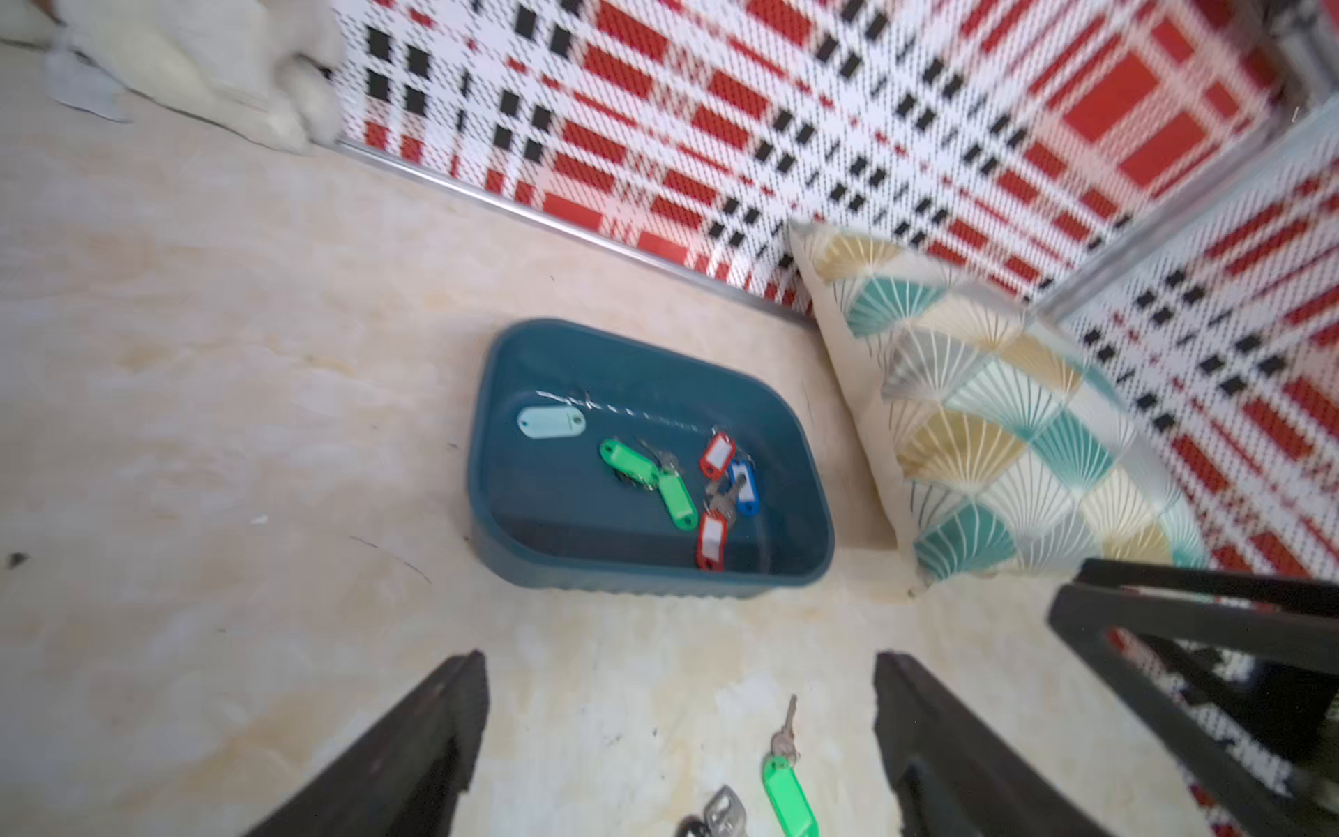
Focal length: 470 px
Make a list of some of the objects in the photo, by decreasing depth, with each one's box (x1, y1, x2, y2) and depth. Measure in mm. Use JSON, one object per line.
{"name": "red key tag", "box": [699, 432, 736, 481], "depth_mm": 400}
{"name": "shell pattern pillow", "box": [790, 224, 1206, 580], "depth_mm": 374}
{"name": "green key tag", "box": [658, 470, 699, 531], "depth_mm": 363}
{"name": "red key tag", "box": [697, 511, 727, 572], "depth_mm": 363}
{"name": "green key tag", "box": [600, 438, 660, 488], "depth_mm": 354}
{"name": "white plush toy", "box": [0, 0, 344, 151], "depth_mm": 319}
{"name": "dark blue plastic bin", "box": [468, 319, 834, 596], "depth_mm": 311}
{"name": "metal key", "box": [771, 695, 799, 766], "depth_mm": 301}
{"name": "green key tag", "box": [763, 756, 819, 837], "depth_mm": 276}

